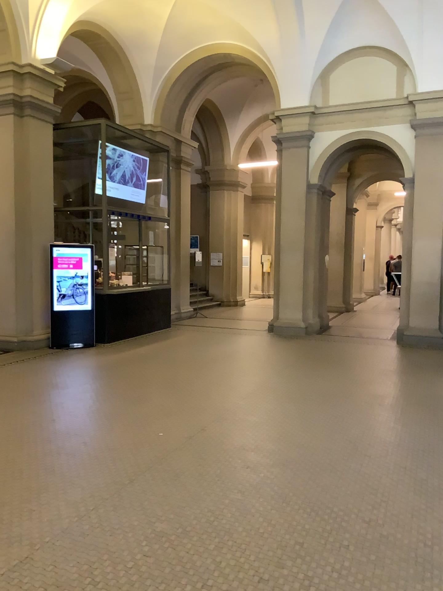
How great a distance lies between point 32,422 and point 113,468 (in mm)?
1320

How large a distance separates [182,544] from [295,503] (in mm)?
834

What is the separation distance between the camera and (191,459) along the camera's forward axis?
3.81m

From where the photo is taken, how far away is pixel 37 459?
376 centimetres

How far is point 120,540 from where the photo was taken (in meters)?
2.74

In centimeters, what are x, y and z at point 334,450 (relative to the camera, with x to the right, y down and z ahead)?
(93, 132, 401)

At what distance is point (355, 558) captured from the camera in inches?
103

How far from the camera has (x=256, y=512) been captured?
3.06 meters

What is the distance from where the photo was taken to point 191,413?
4855mm

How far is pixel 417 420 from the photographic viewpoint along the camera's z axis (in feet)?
15.2

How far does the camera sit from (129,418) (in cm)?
471

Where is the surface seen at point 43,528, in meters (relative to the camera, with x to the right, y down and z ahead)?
(-1.02, 1.38, 2.82)

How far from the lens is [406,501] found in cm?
322

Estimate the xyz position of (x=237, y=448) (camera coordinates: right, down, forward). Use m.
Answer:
(0.14, 1.31, 4.04)
